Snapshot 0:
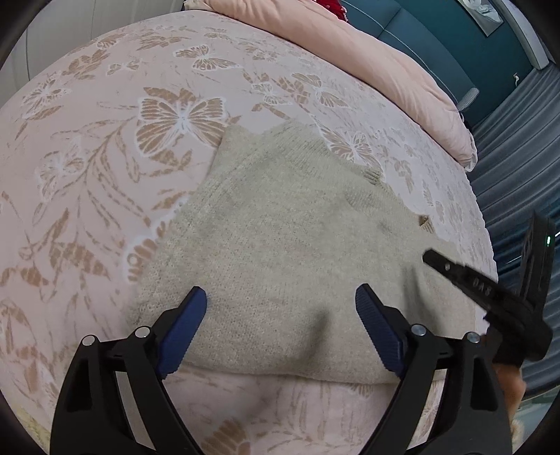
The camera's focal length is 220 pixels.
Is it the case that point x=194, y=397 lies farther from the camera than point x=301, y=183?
No
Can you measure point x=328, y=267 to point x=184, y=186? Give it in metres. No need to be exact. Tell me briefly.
Estimated: 0.14 meters.
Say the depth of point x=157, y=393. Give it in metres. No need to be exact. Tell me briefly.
Maybe 0.04 meters.
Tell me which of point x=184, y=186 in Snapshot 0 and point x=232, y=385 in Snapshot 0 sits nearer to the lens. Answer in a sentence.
Pretty sure it's point x=232, y=385 in Snapshot 0.
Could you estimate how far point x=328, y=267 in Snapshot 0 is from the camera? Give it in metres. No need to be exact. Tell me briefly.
Estimated at 0.17 meters.
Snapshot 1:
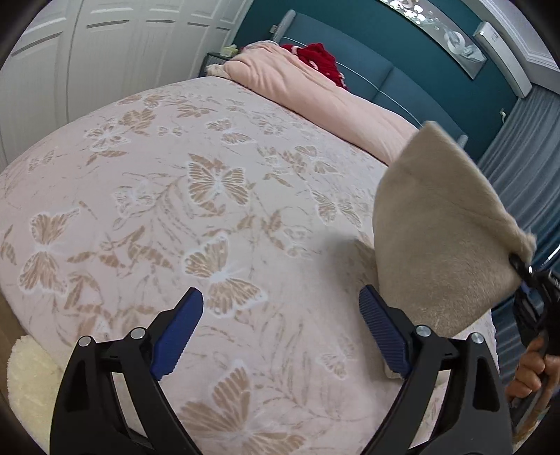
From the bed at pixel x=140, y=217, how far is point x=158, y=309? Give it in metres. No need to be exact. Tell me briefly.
approx 0.13 meters
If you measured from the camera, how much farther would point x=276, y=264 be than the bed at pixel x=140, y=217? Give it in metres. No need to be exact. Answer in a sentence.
Depth difference is 0.06 meters.
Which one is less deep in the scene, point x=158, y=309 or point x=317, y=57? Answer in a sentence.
Point x=158, y=309 is closer to the camera.
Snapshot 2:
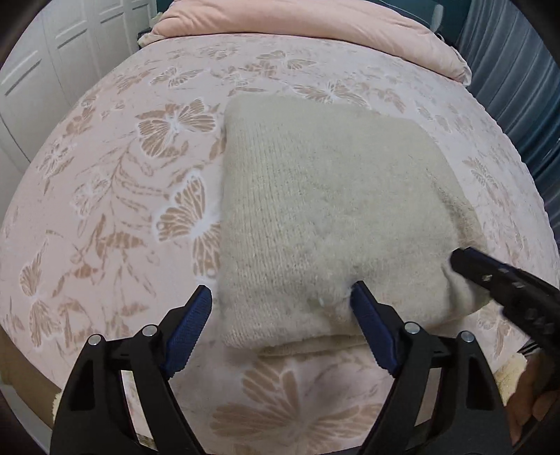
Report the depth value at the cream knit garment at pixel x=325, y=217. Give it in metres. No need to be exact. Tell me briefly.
About 0.13 meters from the camera.
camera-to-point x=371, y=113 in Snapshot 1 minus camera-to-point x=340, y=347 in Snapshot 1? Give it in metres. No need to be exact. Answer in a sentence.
That's about 0.72 meters.
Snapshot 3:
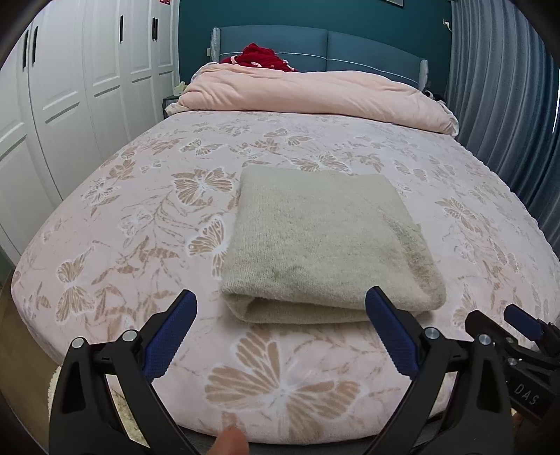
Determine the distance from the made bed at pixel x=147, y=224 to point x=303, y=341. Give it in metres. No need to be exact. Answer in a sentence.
I get 0.29 meters.
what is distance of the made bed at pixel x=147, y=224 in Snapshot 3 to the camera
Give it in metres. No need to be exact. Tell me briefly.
Around 0.31 meters.
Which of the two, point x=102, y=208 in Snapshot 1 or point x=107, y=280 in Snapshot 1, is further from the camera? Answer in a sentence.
Point x=102, y=208 in Snapshot 1, it's more distant.
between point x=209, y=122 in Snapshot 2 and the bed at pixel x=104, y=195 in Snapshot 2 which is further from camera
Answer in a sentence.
That would be point x=209, y=122 in Snapshot 2.
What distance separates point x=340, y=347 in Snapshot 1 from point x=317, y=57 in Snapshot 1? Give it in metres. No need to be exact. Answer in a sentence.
That's roughly 1.38 meters.
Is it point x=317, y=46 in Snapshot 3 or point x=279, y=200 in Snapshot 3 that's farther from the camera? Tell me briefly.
point x=317, y=46 in Snapshot 3
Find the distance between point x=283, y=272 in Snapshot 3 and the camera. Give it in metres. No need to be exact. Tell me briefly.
About 0.18 meters from the camera.
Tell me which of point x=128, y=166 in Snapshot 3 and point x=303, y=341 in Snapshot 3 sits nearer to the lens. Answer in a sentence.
Point x=303, y=341 in Snapshot 3 is in front.
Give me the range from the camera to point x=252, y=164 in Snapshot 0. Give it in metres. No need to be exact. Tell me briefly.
Approximately 0.17 meters.
